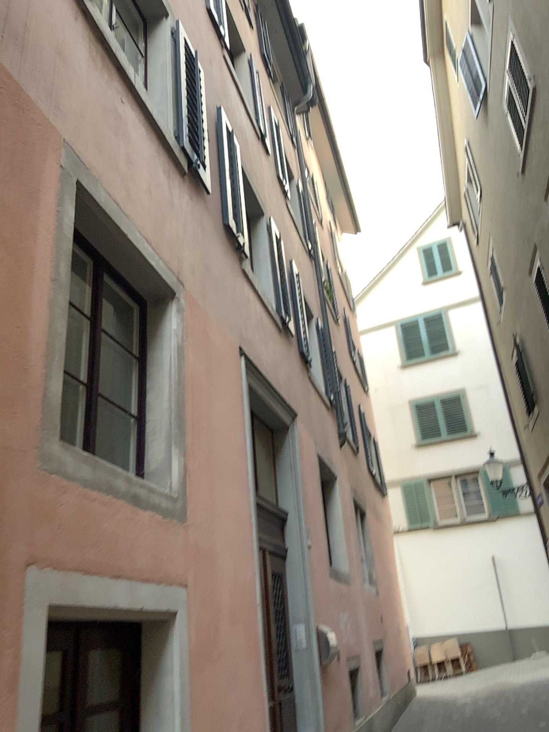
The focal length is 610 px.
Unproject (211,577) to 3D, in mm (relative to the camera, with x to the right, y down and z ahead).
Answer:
(-361, 1204, 3461)

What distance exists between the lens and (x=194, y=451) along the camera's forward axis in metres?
3.56

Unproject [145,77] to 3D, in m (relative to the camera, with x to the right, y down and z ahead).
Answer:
(-0.95, -2.10, 4.49)

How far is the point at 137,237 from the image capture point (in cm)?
325

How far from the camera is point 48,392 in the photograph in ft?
7.36

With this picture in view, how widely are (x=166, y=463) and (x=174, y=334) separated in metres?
0.81

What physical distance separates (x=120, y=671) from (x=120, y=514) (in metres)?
0.73

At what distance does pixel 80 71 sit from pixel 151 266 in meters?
1.02

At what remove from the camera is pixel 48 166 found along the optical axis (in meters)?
2.54

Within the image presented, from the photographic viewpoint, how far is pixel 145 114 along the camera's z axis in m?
3.85

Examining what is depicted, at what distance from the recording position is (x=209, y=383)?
400 centimetres

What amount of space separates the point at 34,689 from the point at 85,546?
518 mm

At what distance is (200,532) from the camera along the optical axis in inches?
135

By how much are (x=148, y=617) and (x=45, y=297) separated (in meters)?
1.46

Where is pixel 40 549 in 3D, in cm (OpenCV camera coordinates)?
(-78, 62, 204)

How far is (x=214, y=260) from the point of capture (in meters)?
4.70

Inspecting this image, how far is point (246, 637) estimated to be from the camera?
12.4 feet

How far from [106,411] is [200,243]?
1511 millimetres
